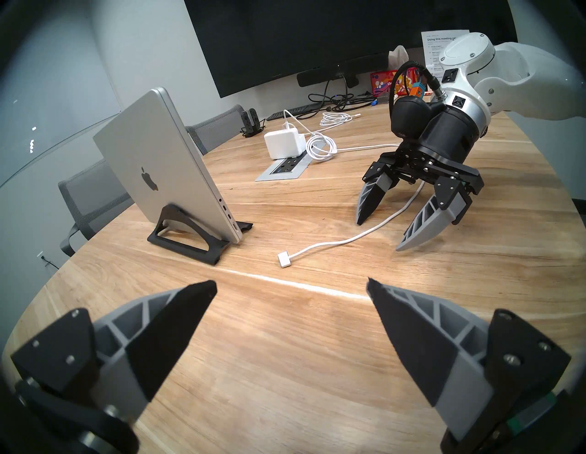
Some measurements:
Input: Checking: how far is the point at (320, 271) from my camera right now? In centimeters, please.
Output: Measured from the camera, the point at (320, 271) is 26.1 centimeters away.
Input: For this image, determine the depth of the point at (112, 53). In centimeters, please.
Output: The depth of the point at (112, 53) is 155.1 centimeters.
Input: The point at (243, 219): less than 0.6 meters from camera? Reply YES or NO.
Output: YES.
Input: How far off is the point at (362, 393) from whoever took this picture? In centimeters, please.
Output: From the viewpoint of this photo, the point at (362, 393) is 15.1 centimeters away.
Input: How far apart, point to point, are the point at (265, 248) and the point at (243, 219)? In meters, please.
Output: The point at (243, 219) lies at a distance from the point at (265, 248) of about 0.110 meters.
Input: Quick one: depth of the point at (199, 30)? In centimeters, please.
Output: The distance between the lens and the point at (199, 30) is 108.1 centimeters.
